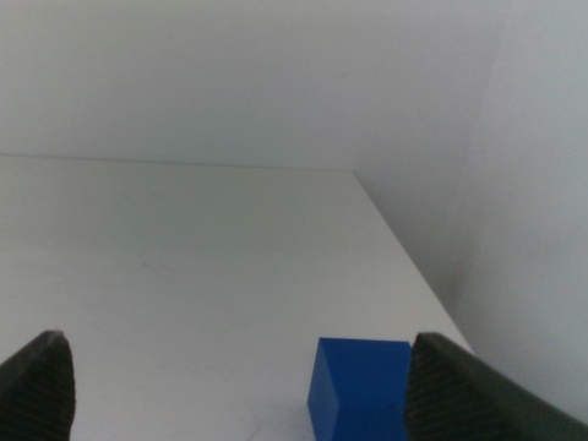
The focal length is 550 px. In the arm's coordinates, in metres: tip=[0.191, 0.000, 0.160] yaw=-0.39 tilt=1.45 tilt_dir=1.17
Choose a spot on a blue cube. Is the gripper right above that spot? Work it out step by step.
Blue cube: pixel (359, 385)
Spot straight below the gripper: below the image
Error right in the image ~ 0.073 m
Error up in the image ~ 0.113 m
Image right, in the arm's axes = (cos(yaw), sin(yaw)) = (cos(-0.39), sin(-0.39)) = (0.925, -0.380)
Image up, in the arm's axes = (-sin(yaw), cos(yaw)) = (0.380, 0.925)
Move = error right * image right + error up * image up = 0.073 * (0.925, -0.380) + 0.113 * (0.380, 0.925) = (0.110, 0.077) m
New position = tip + move = (0.191, 0.000) + (0.110, 0.077) = (0.301, 0.077) m
Length of the move = sqrt(0.110**2 + 0.077**2) = 0.134 m
Lined up (within 0.02 m)? 0.134 >= 0.02, so no
